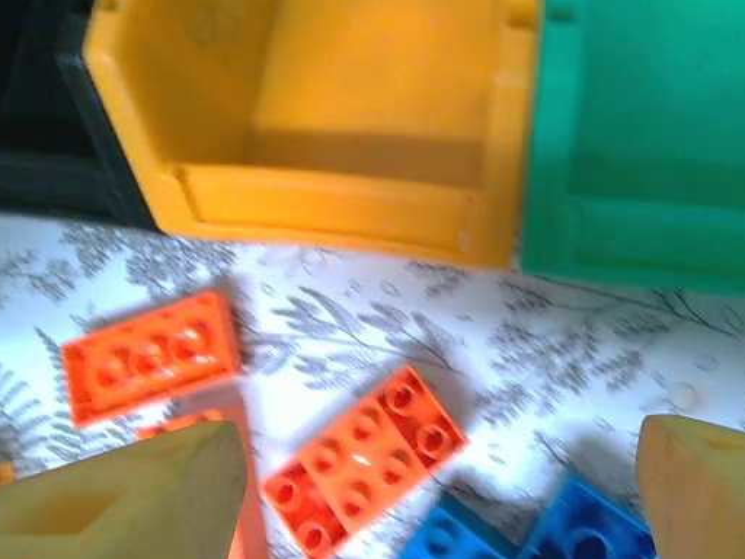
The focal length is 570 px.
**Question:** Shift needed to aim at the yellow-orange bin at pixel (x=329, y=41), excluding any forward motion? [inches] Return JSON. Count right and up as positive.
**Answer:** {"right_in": -1.7, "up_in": 1.7}

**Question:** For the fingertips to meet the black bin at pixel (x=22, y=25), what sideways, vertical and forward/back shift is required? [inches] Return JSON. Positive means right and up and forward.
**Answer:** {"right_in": -7.3, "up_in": 1.9, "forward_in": 7.9}

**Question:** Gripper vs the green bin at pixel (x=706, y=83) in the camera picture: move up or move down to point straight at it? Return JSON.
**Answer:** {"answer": "up"}

